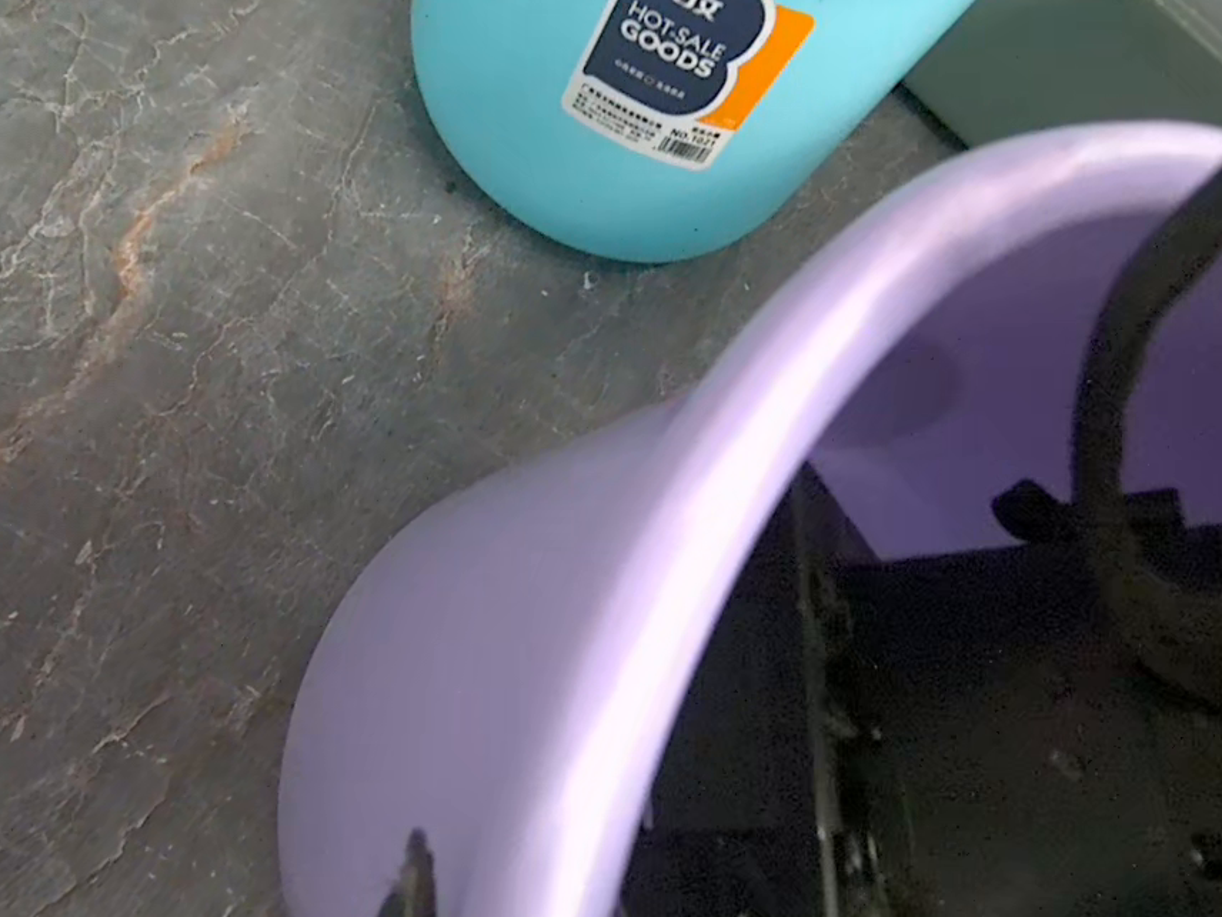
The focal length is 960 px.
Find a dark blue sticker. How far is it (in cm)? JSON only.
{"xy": [687, 16], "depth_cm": 26.4}
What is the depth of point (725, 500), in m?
0.08
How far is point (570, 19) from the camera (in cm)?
28.1
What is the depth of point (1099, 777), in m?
0.12
